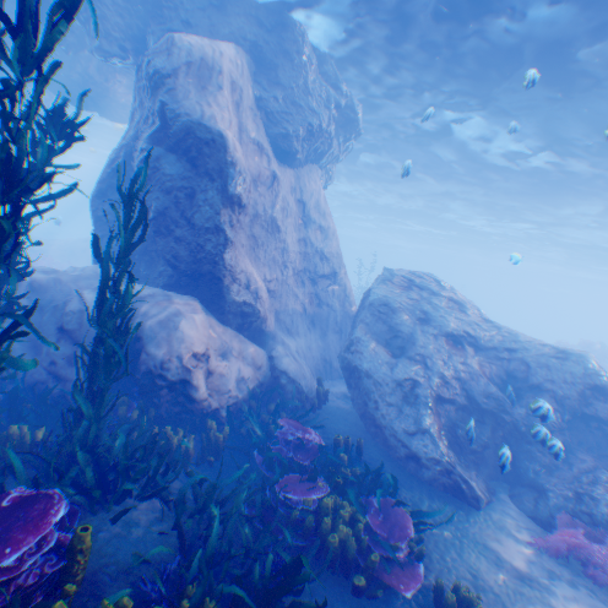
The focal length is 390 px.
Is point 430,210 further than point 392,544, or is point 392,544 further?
point 430,210

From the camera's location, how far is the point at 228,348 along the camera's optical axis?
955cm

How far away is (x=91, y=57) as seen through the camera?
1556 cm

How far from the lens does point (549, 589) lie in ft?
21.7

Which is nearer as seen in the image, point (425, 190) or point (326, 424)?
point (326, 424)

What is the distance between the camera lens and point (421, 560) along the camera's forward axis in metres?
6.54

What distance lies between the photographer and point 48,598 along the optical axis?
3848 mm

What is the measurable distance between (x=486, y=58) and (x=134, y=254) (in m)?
12.7

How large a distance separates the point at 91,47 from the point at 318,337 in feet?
40.8

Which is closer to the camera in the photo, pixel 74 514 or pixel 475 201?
pixel 74 514

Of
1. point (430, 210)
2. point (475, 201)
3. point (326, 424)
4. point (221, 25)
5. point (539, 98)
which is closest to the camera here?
point (326, 424)

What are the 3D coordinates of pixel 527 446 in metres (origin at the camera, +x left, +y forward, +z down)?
(-5.33, 9.60, 3.35)

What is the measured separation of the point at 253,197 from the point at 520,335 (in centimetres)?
929

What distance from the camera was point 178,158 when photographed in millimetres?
9169

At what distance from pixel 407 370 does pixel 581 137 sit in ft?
44.5

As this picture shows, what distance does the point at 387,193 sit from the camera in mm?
33388

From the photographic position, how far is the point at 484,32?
11.0 metres

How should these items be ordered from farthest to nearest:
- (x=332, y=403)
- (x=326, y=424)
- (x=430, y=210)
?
1. (x=430, y=210)
2. (x=332, y=403)
3. (x=326, y=424)

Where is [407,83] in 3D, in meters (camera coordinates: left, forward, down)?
(-4.10, 14.90, -8.74)

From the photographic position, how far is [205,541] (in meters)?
5.14

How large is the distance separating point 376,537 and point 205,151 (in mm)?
8178

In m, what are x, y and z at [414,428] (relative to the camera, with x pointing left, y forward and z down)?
(-2.46, 8.92, 2.72)

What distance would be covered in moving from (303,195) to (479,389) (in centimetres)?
870
